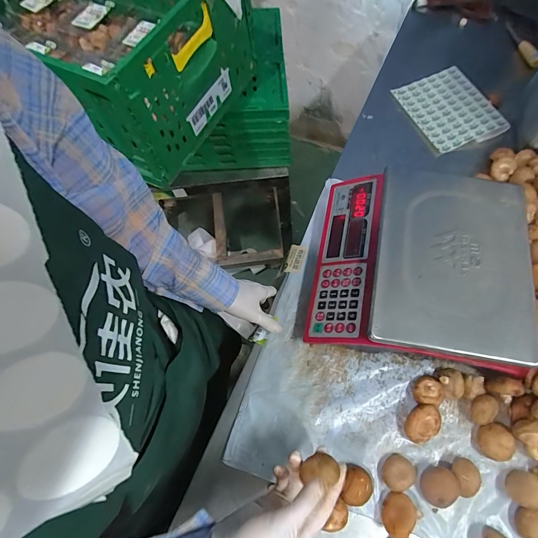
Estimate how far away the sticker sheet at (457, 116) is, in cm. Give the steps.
Edge pixels: (390, 92), (509, 129)
Physical span ≈ 27.8 cm
Apparent span = √((509 − 390)² + (129 − 92)²) = 125 px
Focal length ≈ 330 px
Distance from the camera = focal length × physical span ÷ apparent span = 330 × 27.8 ÷ 125 = 73.4 cm
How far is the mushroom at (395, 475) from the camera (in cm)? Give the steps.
Edge pixels: (398, 453), (398, 492)
Physical span ≈ 5.1 cm
Apparent span = 492 − 453 = 39 px
Distance from the camera = focal length × physical span ÷ apparent span = 330 × 5.1 ÷ 39 = 43.2 cm
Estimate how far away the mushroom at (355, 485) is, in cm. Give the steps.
Edge pixels: (357, 465), (357, 507)
Physical span ≈ 5.6 cm
Apparent span = 507 − 465 = 42 px
Distance from the camera = focal length × physical span ÷ apparent span = 330 × 5.6 ÷ 42 = 44.0 cm
